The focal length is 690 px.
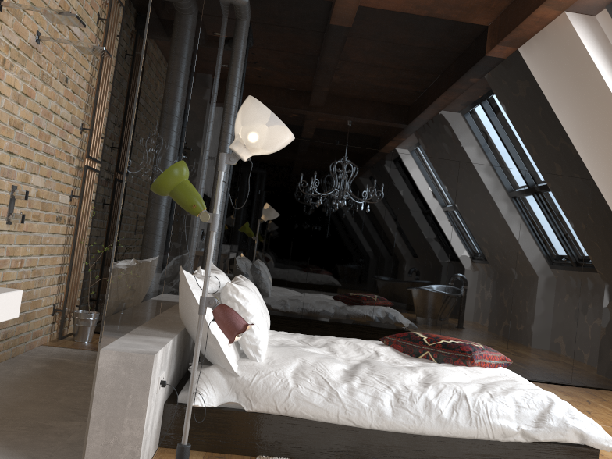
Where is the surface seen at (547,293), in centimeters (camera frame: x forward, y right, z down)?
(659, 233, 62)

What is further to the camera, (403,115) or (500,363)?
(403,115)

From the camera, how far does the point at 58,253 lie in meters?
5.53

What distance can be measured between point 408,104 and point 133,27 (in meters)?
2.68

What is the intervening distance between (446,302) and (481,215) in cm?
90

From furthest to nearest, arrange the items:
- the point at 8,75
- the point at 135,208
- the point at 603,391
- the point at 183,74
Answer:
1. the point at 603,391
2. the point at 8,75
3. the point at 183,74
4. the point at 135,208

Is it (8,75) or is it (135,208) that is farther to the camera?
(8,75)

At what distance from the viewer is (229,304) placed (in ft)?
11.2

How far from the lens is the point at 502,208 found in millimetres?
6586

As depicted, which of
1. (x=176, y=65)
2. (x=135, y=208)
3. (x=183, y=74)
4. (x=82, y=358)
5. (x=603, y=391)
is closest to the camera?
(x=135, y=208)

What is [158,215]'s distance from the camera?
362cm

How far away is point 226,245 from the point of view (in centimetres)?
646

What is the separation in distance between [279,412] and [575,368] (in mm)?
4329

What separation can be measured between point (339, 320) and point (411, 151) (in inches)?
68.4

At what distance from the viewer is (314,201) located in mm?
6502

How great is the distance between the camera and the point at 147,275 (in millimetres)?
3523

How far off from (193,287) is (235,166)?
10.8ft

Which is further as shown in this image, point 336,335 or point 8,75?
point 336,335

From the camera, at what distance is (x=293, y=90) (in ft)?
21.4

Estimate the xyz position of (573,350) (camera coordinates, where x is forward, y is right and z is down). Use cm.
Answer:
(658, 257, 117)

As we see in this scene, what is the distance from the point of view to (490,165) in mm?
6590

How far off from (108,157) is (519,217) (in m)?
3.91

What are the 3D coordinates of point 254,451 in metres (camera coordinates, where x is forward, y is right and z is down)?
(3.24, -0.23, 1.02)
